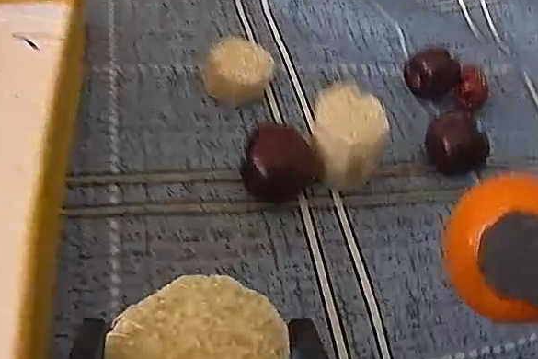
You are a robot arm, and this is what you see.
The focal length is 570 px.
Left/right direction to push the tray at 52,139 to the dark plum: right.
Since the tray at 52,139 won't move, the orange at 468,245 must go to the left in the image to meet it.
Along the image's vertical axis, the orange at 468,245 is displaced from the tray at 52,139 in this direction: down.
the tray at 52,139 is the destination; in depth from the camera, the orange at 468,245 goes farther
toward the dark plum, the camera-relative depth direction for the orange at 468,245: farther
